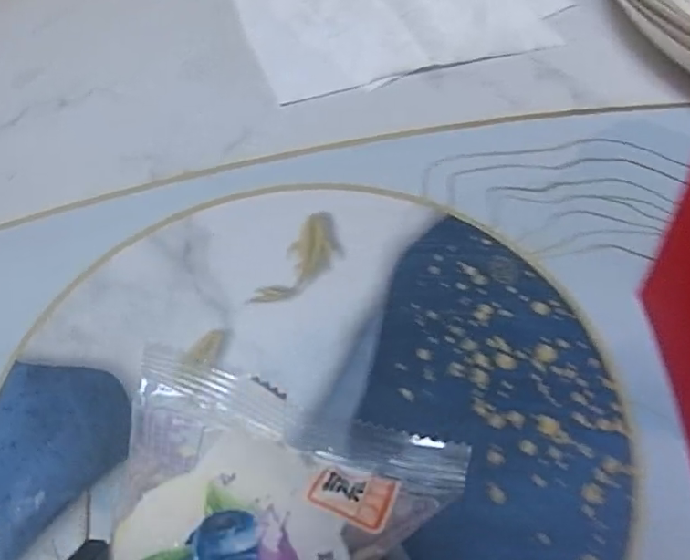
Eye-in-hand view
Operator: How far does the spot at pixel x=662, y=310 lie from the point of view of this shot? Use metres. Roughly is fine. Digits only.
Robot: 0.24
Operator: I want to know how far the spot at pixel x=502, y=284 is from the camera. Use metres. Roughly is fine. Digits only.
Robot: 0.27
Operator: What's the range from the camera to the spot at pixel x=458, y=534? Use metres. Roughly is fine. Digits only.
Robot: 0.21
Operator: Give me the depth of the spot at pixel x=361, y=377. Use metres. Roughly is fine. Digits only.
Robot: 0.25
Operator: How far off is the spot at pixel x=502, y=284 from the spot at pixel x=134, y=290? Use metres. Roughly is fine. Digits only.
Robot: 0.15
